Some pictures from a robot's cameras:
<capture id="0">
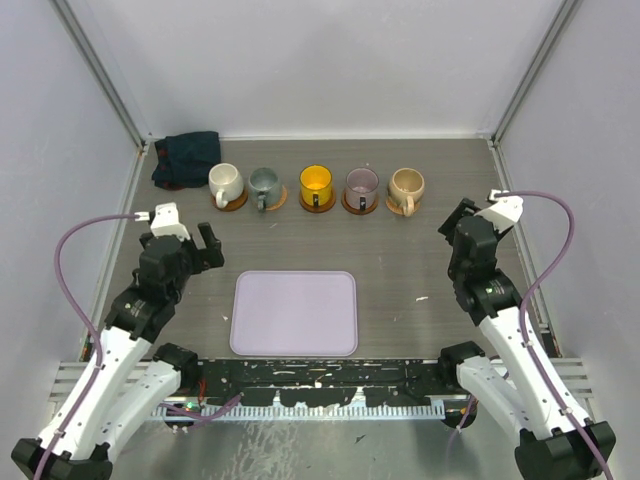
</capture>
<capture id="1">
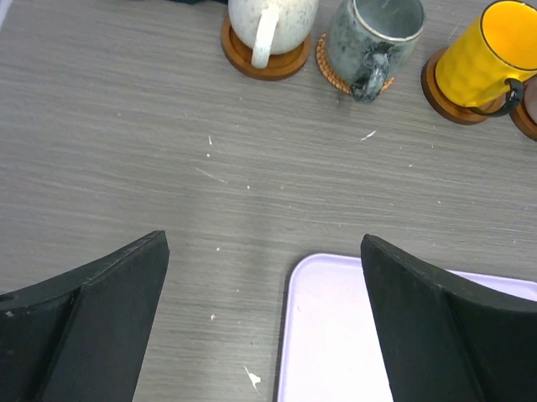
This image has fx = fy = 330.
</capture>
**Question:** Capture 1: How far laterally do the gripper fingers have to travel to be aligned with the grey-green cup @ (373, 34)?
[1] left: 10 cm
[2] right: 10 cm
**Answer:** 2

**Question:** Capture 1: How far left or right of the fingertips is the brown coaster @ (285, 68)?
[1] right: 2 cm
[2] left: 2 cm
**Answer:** 1

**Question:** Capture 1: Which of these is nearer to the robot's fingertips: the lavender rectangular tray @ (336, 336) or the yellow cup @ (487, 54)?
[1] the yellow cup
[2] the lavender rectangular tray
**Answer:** 2

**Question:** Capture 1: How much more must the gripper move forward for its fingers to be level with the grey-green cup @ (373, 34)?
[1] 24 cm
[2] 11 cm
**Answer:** 1

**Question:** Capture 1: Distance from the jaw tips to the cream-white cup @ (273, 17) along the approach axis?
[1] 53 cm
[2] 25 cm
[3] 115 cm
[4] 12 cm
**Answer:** 2

